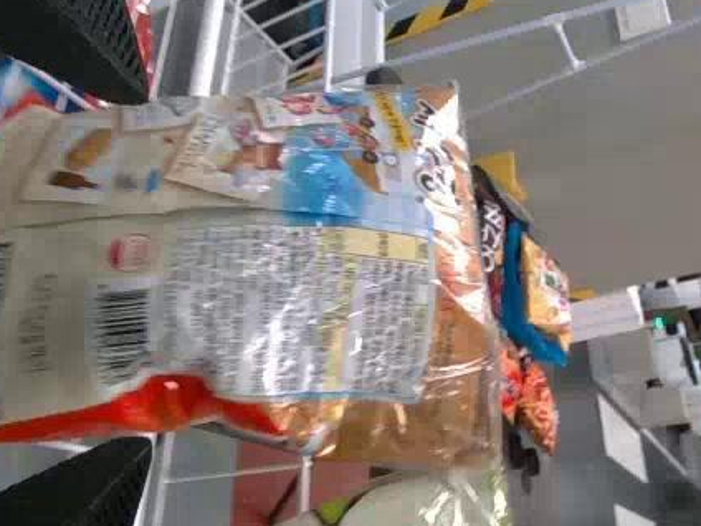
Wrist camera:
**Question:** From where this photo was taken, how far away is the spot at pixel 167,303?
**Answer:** around 20.9 cm

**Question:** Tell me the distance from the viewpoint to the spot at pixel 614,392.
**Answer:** around 556.0 cm

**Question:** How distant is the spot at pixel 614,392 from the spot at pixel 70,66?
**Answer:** around 603.6 cm

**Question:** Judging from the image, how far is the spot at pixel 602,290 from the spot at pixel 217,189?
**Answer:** around 196.0 cm

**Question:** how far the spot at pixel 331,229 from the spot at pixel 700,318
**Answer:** around 755.9 cm

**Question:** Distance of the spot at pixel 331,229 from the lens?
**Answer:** around 22.1 cm

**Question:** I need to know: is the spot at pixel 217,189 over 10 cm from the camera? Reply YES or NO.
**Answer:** YES

